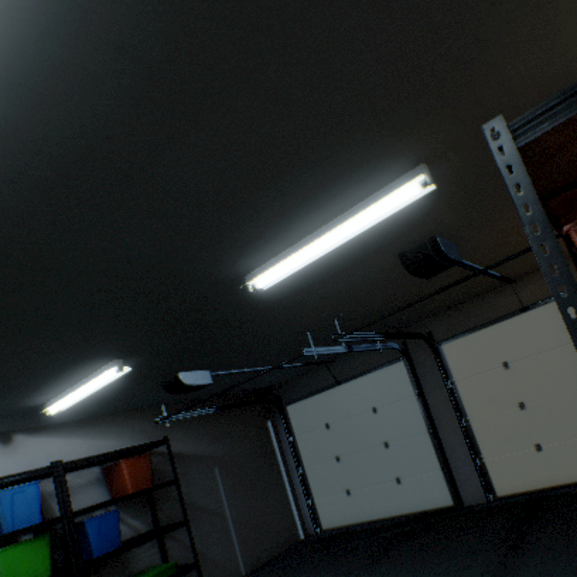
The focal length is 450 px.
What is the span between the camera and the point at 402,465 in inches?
234

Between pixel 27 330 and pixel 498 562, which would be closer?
pixel 27 330

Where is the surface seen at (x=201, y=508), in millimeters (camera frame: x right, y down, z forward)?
(-1125, 2912, 5864)

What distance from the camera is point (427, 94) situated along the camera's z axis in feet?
5.38

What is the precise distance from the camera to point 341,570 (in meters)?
4.58

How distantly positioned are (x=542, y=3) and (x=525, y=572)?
355 cm

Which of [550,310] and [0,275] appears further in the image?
[550,310]

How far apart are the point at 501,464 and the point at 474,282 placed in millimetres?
2364

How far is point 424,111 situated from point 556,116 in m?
0.85

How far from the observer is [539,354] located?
4948 mm

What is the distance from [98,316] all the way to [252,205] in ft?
4.07

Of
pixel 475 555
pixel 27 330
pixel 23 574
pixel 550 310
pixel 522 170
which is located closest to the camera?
pixel 522 170

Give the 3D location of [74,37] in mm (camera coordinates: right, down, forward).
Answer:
(-469, -554, 1163)

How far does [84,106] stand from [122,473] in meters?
4.51

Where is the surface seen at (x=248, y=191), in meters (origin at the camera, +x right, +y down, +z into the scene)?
(-0.15, -0.38, 1.92)

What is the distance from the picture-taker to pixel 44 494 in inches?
188

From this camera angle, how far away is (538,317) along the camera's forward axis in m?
5.00

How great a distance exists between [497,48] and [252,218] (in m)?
1.15

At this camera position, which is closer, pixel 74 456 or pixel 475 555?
pixel 475 555

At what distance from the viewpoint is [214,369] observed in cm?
497

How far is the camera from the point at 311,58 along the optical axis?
1.38 m

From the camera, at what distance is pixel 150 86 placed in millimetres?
1337

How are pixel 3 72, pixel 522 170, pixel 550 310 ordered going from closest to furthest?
pixel 522 170 < pixel 3 72 < pixel 550 310
